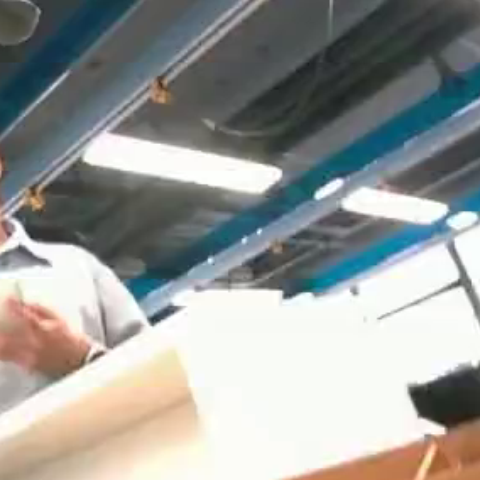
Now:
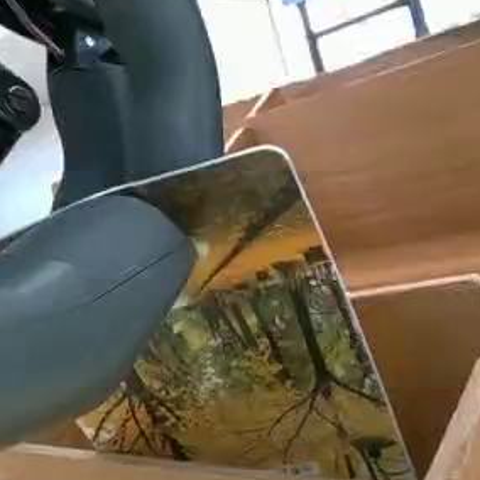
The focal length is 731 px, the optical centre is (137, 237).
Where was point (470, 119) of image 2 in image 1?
out of view
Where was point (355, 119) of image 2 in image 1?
out of view
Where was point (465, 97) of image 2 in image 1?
out of view
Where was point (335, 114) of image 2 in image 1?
out of view
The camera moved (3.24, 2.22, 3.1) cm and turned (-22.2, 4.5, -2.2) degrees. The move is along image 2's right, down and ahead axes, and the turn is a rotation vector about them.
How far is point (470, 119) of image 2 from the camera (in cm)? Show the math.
Match in image 1: out of view, so can't triangulate
Depth by eye ≈ 19.1 cm
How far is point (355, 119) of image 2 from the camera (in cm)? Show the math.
Match in image 1: out of view, so can't triangulate
Depth by eye ≈ 21.3 cm
